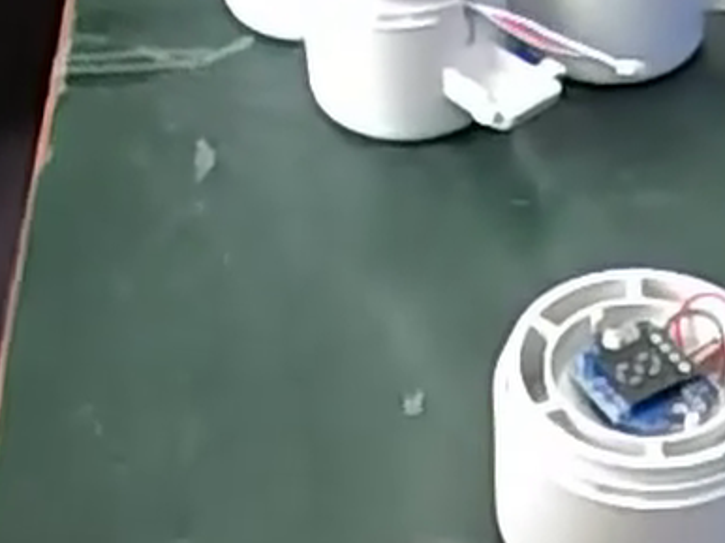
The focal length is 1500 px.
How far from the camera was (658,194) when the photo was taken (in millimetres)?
415

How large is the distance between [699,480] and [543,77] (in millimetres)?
186

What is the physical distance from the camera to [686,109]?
44.8cm

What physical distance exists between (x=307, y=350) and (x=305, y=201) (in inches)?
2.28

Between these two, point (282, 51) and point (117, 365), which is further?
point (282, 51)

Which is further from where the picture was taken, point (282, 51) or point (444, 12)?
point (282, 51)

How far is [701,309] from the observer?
308 mm

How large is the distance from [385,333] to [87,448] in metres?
0.080

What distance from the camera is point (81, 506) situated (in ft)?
1.143

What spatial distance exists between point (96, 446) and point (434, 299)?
94mm

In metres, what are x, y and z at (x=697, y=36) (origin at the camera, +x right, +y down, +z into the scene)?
(0.102, -0.071, 0.451)

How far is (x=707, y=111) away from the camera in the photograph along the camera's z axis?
0.449 m

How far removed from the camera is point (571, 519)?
29.6 centimetres

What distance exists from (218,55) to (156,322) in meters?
0.109

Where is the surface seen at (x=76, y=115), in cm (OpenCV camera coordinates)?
(-8.5, -4.6, 45.1)

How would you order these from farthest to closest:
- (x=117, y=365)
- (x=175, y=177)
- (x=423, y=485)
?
1. (x=175, y=177)
2. (x=117, y=365)
3. (x=423, y=485)

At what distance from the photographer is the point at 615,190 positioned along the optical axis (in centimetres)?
41.5

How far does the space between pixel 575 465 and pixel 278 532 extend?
3.25 inches

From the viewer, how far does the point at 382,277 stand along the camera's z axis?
0.404 metres

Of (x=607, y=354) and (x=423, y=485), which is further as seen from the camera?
(x=423, y=485)

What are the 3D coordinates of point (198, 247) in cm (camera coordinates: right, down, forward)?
(-4.6, -0.7, 42.0)

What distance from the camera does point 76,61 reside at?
473 mm

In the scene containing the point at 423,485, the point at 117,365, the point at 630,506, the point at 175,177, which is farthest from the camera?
the point at 175,177
